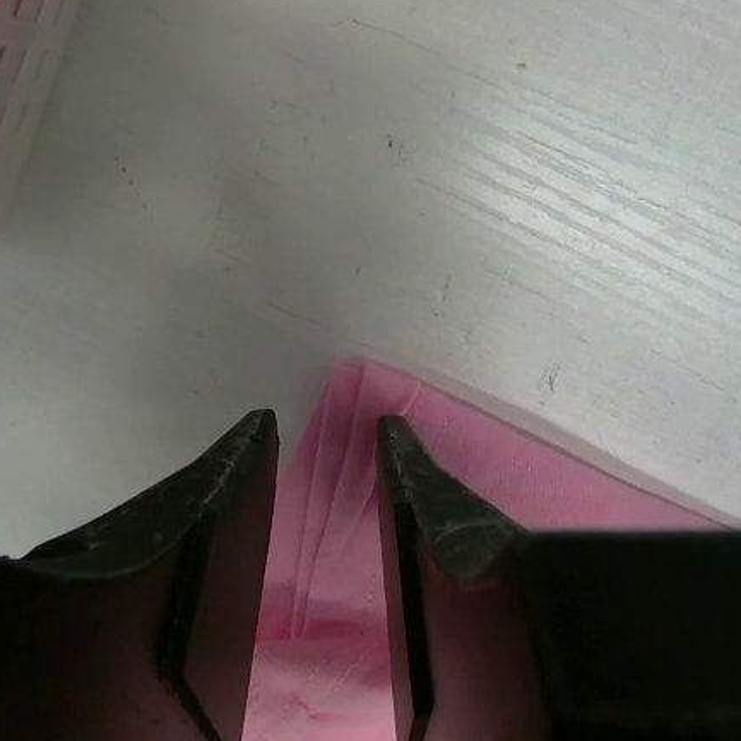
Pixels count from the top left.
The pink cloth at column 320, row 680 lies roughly 7.3 centimetres from the fingertips.
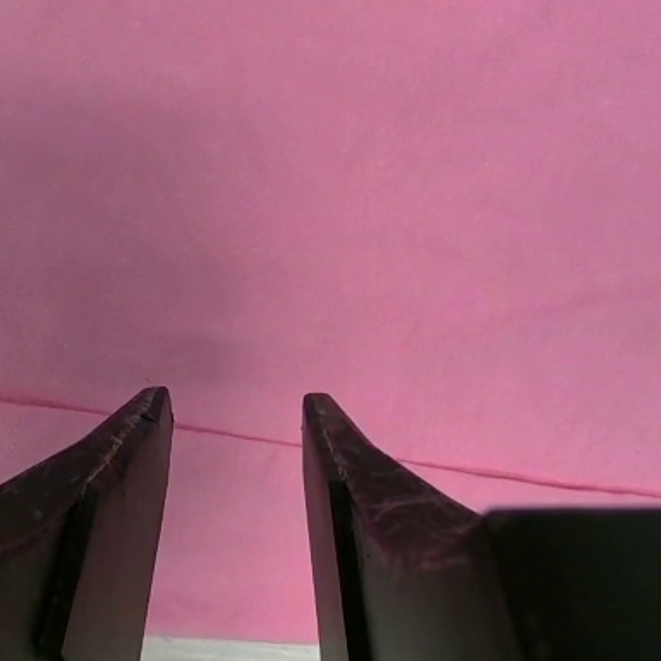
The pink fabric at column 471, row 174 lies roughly 9.7 centimetres from the fingertips.
